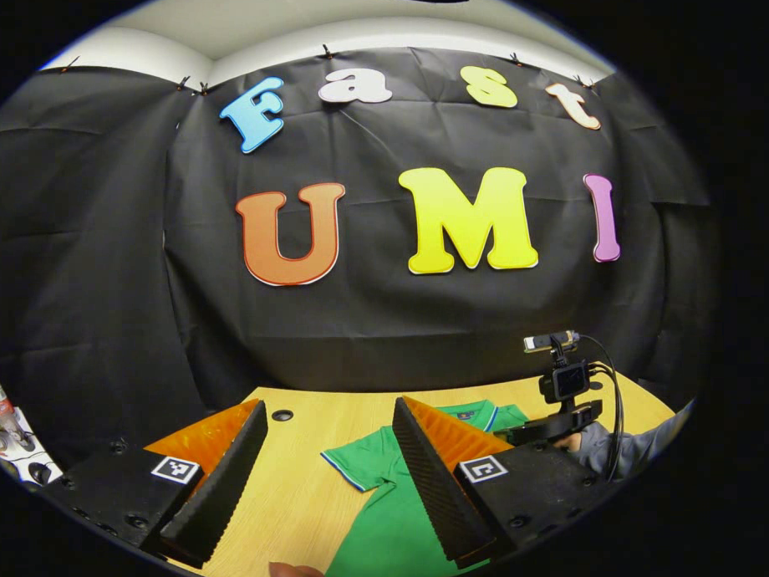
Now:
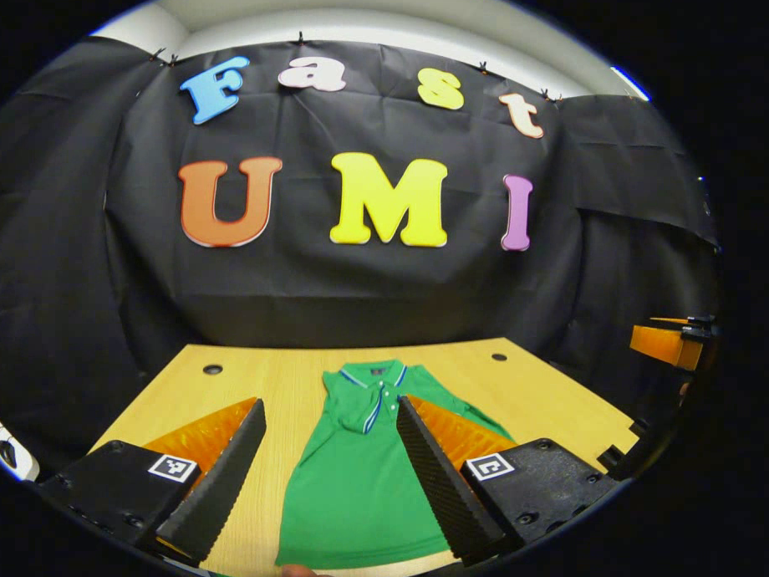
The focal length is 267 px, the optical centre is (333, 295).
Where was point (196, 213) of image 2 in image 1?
[260, 250]
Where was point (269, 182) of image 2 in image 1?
[334, 210]
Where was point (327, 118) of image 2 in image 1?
[383, 132]
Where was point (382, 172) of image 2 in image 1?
[456, 187]
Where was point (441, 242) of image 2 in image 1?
[533, 261]
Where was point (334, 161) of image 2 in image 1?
[402, 180]
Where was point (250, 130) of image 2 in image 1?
[303, 155]
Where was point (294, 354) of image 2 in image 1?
[375, 401]
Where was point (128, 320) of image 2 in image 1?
[195, 361]
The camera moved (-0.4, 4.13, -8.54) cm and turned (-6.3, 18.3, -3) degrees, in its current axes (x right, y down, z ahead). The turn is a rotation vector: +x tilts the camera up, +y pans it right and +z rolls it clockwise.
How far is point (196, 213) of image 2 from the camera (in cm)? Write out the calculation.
Match in image 1: (260, 250)
Lens distortion: too large to triangulate
Estimated depth ~ 70.5 cm
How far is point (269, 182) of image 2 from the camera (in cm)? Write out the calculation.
Match in image 1: (334, 210)
Lens distortion: too large to triangulate
Estimated depth ~ 71.7 cm
